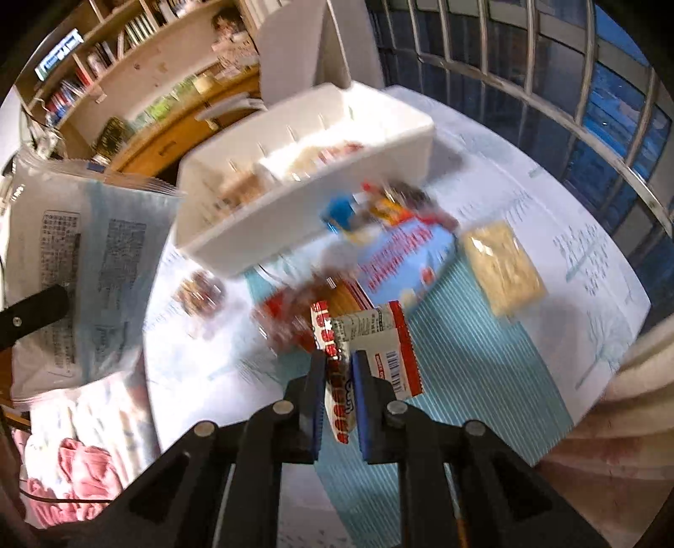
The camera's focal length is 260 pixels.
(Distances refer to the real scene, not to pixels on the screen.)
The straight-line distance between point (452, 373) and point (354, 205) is 18 centimetres.
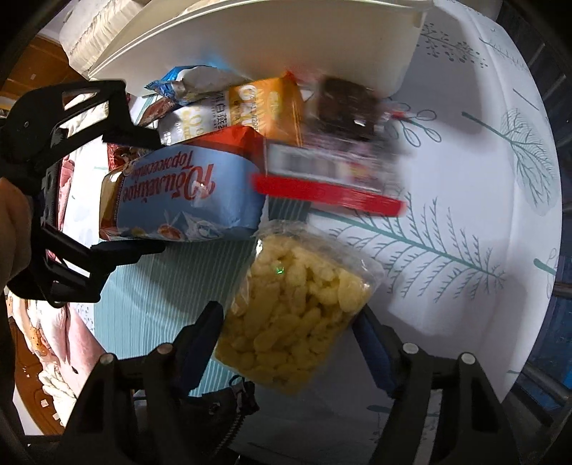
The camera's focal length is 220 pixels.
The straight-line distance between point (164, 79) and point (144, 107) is 15 centimetres.
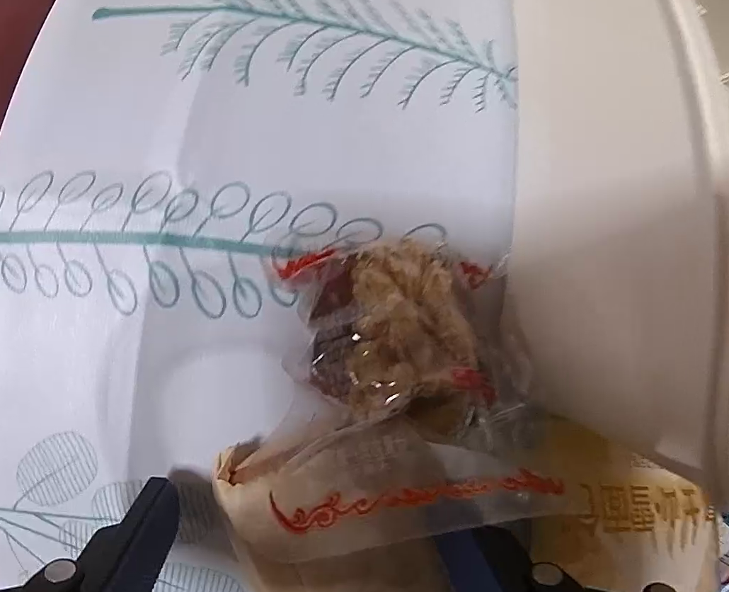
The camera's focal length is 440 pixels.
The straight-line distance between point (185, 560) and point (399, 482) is 8 centimetres.
